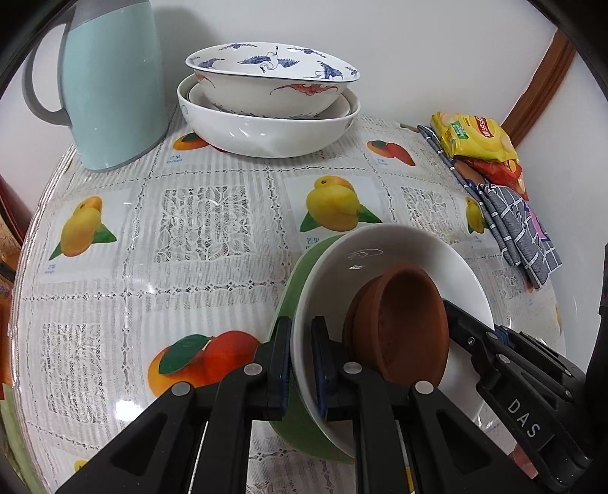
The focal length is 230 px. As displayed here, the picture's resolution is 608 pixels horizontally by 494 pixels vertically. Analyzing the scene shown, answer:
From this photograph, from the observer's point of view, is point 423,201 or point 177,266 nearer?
point 177,266

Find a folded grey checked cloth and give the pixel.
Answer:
(521, 227)

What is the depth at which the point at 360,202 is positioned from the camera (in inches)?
8.53

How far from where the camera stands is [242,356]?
138 millimetres

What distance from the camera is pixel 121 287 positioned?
136 millimetres

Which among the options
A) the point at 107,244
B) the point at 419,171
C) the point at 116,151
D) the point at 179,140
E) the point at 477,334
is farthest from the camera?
the point at 419,171

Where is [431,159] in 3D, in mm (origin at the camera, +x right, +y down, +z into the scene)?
(222, -179, 323)

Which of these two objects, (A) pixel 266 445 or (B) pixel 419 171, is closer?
(A) pixel 266 445

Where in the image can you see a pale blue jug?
[110,79]

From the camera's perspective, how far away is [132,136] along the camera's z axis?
171 millimetres

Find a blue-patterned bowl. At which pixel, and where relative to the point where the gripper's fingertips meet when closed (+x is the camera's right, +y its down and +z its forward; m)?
(274, 79), offset (-0.019, -0.171, 0.001)

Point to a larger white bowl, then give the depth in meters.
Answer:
[265, 133], 0.160 meters

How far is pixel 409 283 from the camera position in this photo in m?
0.118

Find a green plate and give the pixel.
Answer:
(300, 274)

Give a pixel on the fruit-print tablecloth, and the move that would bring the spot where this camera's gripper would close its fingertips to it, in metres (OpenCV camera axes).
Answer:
(205, 224), offset (-0.075, -0.066, 0.043)

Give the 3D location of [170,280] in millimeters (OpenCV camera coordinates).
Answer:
(-92, 11, 148)

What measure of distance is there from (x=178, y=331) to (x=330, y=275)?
0.105 meters

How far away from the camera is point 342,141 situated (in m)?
0.272

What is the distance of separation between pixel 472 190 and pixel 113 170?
0.509 m

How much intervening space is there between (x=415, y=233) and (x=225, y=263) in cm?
12.7

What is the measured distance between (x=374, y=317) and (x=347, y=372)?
0.97 inches

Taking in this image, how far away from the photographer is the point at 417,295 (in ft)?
0.399

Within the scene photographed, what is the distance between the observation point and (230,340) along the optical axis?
14.1 cm
